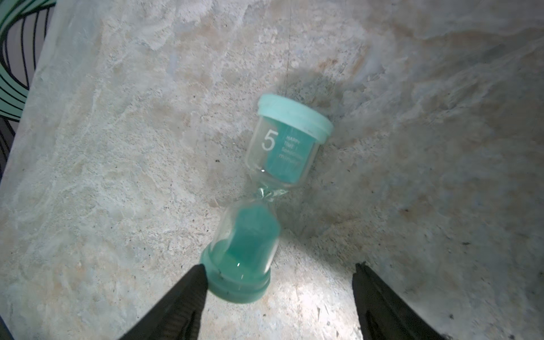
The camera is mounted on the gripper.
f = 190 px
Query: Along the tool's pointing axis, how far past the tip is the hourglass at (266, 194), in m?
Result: 0.048 meters ahead.
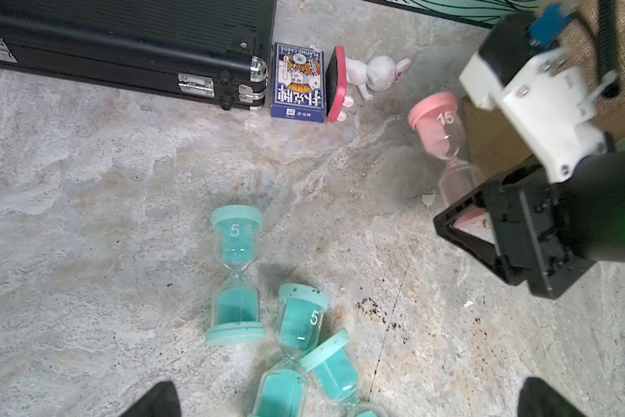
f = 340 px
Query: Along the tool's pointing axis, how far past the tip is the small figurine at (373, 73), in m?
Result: 0.351 meters ahead.
